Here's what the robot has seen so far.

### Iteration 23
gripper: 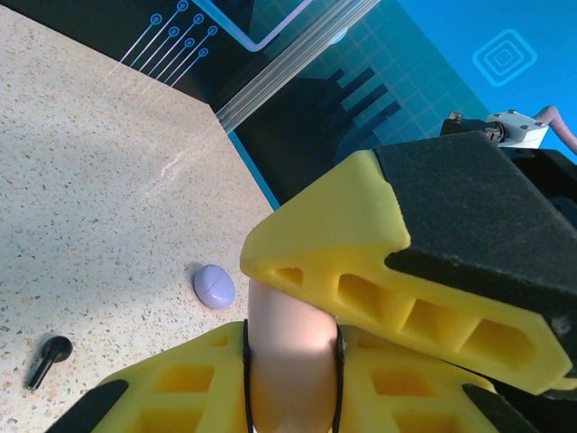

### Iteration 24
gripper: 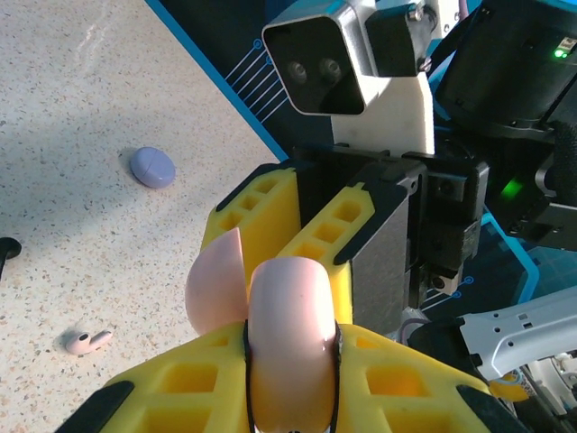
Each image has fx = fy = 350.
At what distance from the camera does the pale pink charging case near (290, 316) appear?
The distance between the lens and the pale pink charging case near (290, 316) is 0.073 meters.
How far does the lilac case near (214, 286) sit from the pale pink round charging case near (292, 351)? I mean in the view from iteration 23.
The actual distance between the pale pink round charging case near (292, 351) and the lilac case near (214, 286) is close to 0.301 meters.
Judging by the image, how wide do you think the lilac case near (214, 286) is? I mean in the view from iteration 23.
The real-world width of the lilac case near (214, 286) is close to 0.050 meters.
